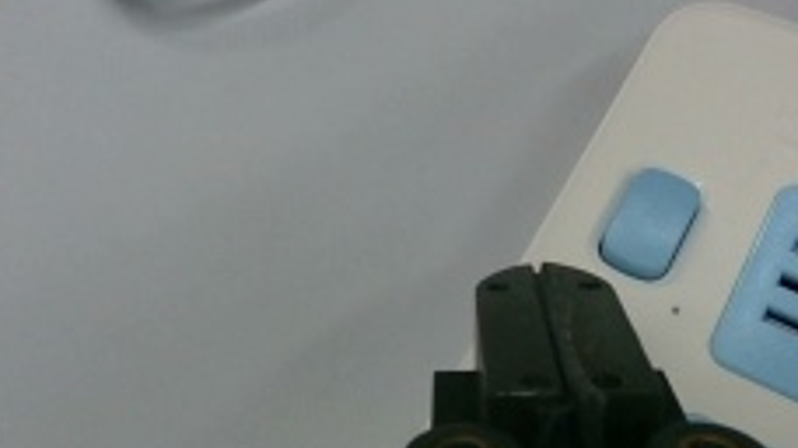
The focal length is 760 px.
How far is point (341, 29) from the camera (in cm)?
18.7
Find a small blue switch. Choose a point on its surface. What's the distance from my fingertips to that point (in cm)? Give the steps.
Where the fingertips would meet: pixel (540, 327), depth ≈ 11.4 cm
Small blue switch: pixel (659, 204), depth ≈ 12.3 cm
Forward = object depth - fingertip depth = 12.3 - 11.4 = 0.9 cm
Right of the fingertips ≈ 2.0 cm
Down from the fingertips ≈ -1.9 cm
Straight-line distance = √(forward² + right² + down²) = √(0.9² + 2.0² + (-1.9)²) = 2.9 cm
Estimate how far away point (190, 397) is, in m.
0.15
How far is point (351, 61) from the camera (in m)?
0.18
